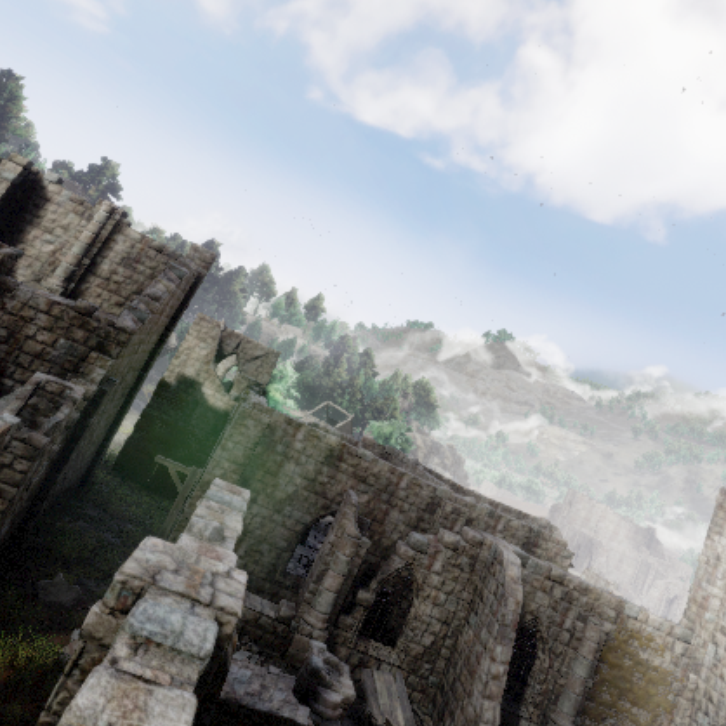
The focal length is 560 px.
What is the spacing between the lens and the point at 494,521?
2590cm

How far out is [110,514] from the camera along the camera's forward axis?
27314mm

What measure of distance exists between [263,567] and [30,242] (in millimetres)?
19171

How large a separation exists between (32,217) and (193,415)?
48.5 ft

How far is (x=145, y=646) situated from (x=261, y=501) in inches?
768

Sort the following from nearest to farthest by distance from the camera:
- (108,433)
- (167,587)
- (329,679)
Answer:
(167,587) < (329,679) < (108,433)

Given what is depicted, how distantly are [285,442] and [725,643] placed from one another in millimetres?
18906

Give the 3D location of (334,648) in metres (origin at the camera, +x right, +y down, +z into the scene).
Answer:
(-0.86, 9.71, 20.84)

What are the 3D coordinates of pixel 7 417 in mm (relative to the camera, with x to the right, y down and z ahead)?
(-6682, 942, 11342)

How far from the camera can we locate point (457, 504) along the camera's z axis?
2554 centimetres

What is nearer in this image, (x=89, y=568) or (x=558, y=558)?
(x=89, y=568)

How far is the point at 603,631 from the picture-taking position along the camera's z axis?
867 inches

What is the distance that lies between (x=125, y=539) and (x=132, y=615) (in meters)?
21.9

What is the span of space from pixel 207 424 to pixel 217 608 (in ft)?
105

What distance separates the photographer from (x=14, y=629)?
1640cm

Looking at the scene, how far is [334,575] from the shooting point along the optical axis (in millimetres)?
20292

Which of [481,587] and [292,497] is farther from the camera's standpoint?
[292,497]

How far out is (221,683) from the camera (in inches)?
252

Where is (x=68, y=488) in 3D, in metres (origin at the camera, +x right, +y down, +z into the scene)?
(-12.85, 5.33, 26.58)

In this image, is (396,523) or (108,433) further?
(108,433)

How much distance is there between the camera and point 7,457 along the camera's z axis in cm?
1468

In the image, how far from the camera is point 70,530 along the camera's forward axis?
76.8 feet

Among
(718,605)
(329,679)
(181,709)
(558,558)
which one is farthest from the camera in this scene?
(558,558)
